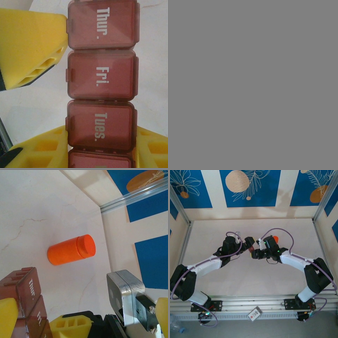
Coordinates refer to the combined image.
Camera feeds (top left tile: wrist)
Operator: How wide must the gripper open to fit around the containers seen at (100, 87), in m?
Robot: 0.027 m
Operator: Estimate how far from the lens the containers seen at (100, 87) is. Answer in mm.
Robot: 75 mm
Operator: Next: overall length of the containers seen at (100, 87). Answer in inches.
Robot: 1.6 in
